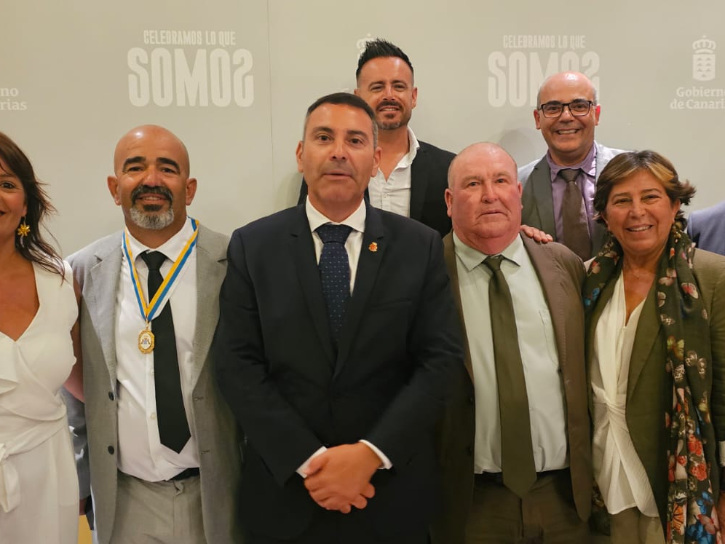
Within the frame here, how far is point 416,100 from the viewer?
11.6 ft

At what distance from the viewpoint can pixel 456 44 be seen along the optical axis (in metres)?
3.66

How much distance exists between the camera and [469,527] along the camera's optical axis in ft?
7.45

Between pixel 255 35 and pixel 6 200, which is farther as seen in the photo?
pixel 255 35

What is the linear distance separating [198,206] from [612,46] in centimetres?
246

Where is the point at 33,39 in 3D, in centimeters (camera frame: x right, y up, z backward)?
(-164, 116, -336)

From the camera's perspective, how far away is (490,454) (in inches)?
88.5

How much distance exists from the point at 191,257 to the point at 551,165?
70.2 inches

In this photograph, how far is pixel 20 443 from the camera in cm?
198

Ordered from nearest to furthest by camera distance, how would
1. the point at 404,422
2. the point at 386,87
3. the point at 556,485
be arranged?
the point at 404,422 < the point at 556,485 < the point at 386,87

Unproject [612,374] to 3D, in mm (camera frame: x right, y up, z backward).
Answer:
(828, -340, -2227)

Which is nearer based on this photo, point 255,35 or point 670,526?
point 670,526

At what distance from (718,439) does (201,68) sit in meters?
2.85

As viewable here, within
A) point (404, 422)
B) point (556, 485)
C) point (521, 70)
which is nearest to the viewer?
point (404, 422)

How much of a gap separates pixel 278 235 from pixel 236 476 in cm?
83

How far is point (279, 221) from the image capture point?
212 centimetres

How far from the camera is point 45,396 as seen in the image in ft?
6.67

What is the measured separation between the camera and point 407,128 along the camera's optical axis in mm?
3274

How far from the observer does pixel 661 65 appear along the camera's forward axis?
12.5 feet

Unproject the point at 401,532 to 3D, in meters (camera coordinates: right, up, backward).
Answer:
(0.12, -0.77, -2.00)

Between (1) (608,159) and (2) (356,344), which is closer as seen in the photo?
(2) (356,344)

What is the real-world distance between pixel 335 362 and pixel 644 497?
3.63ft

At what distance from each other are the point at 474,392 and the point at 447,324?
1.10 feet
